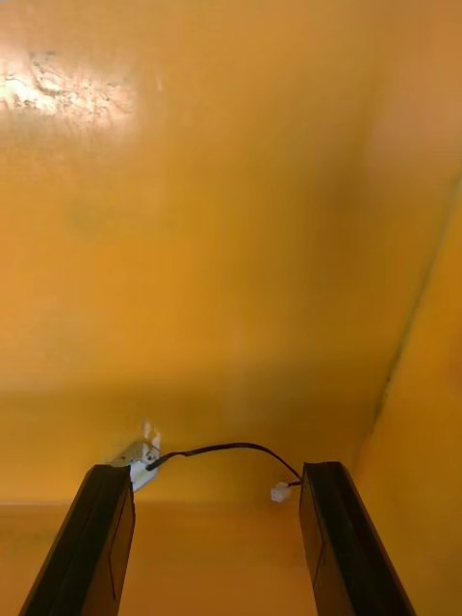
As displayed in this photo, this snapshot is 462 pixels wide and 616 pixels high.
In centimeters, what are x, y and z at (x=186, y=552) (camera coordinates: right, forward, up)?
(-1.4, 14.4, -9.8)

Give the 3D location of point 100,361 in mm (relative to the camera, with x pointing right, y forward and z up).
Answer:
(-41, 128, -21)

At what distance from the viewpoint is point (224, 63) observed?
0.098 m

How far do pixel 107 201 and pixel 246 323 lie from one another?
0.059 metres

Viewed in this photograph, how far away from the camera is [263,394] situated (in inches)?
5.56

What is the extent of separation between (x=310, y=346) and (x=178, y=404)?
0.052 metres

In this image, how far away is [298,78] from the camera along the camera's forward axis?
101mm

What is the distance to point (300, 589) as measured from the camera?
136 mm

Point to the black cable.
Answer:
(218,448)

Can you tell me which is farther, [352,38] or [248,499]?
[248,499]

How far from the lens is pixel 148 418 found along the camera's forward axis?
0.139 meters

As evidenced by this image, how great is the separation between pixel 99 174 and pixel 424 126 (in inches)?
3.75

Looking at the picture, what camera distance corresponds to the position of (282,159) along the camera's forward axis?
109 millimetres

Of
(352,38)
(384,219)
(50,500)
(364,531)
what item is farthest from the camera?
(50,500)

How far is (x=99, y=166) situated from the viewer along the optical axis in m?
0.104

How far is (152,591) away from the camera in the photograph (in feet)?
0.431

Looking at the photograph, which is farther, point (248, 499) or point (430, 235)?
point (248, 499)

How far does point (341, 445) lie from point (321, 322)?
0.059 meters
